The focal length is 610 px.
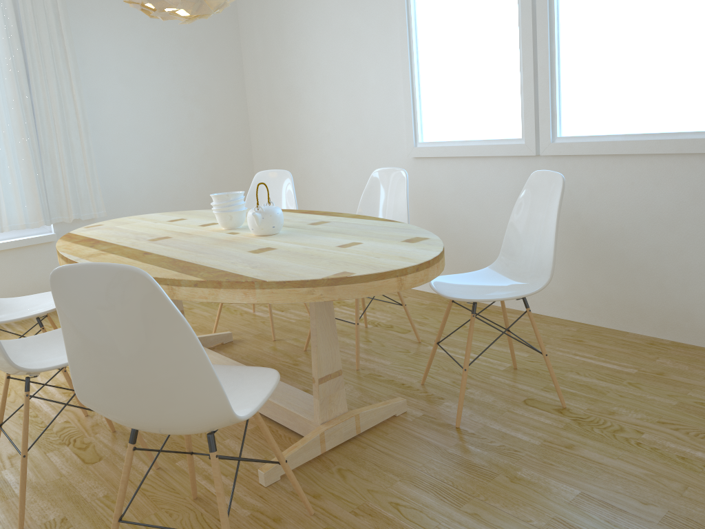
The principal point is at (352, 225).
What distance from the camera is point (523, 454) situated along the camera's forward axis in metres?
2.06

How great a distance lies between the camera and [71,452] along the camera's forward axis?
231cm

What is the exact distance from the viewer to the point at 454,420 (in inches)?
91.5

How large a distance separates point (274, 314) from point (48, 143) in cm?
197

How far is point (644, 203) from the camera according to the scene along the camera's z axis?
2.91 meters

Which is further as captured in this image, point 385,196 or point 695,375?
point 385,196

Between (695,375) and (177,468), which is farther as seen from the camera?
(695,375)

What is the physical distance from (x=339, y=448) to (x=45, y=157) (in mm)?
3093

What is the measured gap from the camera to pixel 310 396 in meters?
2.41

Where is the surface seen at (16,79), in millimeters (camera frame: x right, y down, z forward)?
(-2196, -958, 3987)

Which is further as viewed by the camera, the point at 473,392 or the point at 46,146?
the point at 46,146

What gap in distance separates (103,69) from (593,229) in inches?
138

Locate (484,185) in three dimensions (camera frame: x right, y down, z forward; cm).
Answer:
(77, -24, 358)

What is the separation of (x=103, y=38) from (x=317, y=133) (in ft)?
5.54

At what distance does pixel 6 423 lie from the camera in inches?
102

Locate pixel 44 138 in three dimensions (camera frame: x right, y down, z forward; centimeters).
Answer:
(-209, -60, 413)

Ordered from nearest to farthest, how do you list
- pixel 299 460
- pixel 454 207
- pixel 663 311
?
pixel 299 460 → pixel 663 311 → pixel 454 207

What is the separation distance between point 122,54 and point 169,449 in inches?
128

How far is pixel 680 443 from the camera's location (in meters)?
2.05

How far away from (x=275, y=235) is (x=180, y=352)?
1.14 metres

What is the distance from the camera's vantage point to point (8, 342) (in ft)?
7.06

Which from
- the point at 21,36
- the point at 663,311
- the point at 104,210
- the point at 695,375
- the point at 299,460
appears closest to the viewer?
the point at 299,460

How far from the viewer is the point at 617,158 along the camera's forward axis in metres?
2.97
